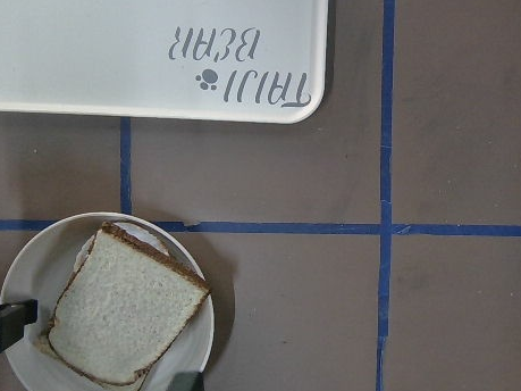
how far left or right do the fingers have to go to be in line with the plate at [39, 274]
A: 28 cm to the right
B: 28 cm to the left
B

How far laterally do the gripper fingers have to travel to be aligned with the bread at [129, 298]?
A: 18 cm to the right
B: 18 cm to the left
B

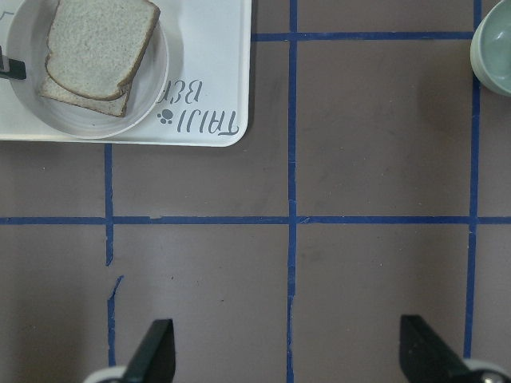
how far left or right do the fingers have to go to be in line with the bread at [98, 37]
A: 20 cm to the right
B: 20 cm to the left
B

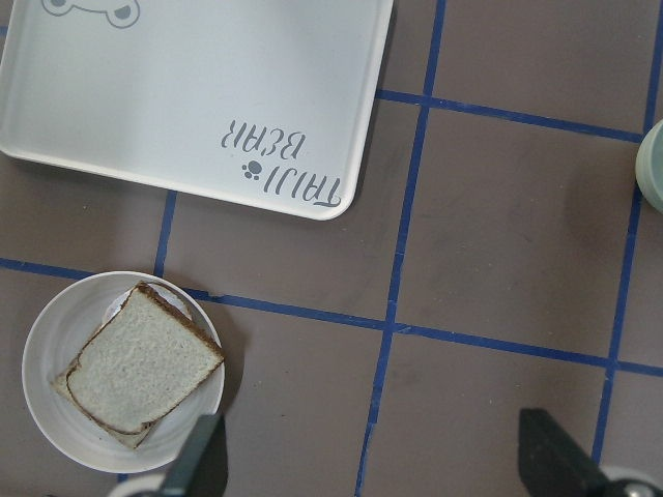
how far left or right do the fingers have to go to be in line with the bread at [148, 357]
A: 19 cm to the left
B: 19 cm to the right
A

